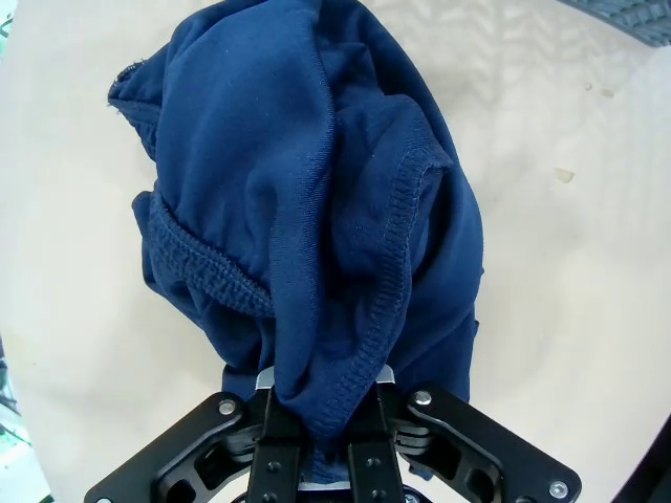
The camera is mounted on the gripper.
In this image, the depth of the point at 109,435 is roughly 26.3cm.
The distance between the camera and the point at 256,306 comes out to 11.1cm.
The point at 423,129 has a depth from the camera of 10.1cm.
Of the point at 366,15 and the point at 544,325, the more remote from the camera is the point at 544,325.
The camera is separated from the point at 536,350 by 20.8cm.
The Euclidean distance from the point at 536,350 to the point at 483,83 measures 15.8cm.
The z-distance from the camera to the point at 483,83 is 17.4cm.
